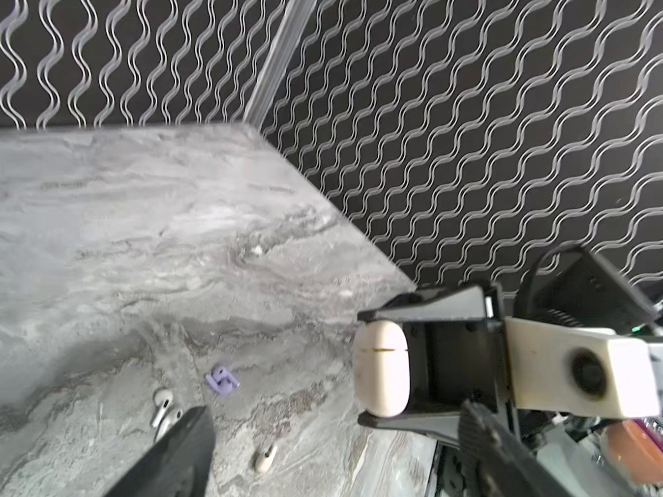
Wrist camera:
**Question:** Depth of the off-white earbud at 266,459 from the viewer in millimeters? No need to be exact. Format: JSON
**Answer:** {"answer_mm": 358}

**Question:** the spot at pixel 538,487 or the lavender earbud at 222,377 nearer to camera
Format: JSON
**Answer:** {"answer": "spot at pixel 538,487"}

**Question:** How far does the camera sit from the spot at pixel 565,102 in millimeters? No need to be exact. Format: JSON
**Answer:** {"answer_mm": 565}

